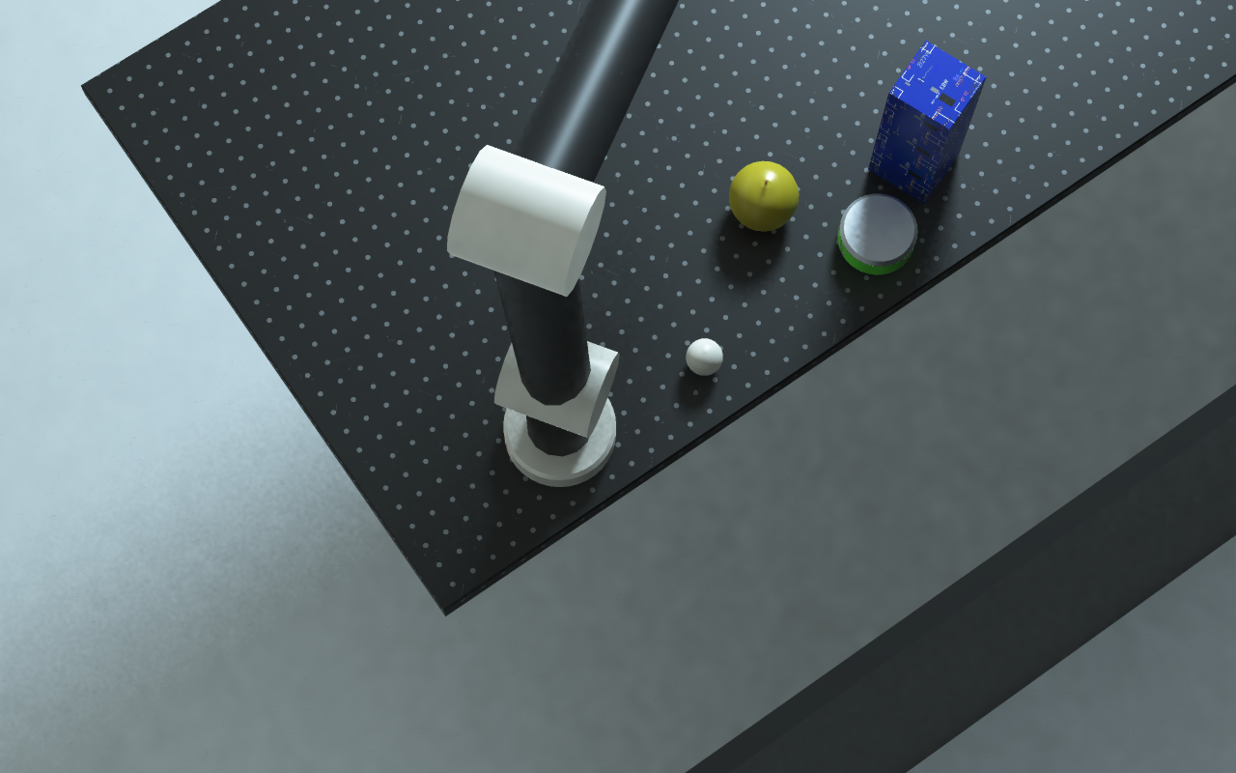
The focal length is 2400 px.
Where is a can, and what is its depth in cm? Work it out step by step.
Pixel: (877, 234)
Edges: (864, 271), (890, 196)
Apparent size = sqrt((890 - 864)**2 + (271 - 196)**2) = 79 px
True size ~ 9.0 cm
Distance = focal length * true size / apparent size = 2400 * 9.0 / 79 = 273.4 cm
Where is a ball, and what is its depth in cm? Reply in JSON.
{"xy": [704, 357], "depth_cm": 256.7}
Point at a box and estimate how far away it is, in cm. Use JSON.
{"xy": [925, 122], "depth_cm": 249.0}
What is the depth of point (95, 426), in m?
3.555
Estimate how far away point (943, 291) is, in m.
3.629
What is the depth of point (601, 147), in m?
1.929
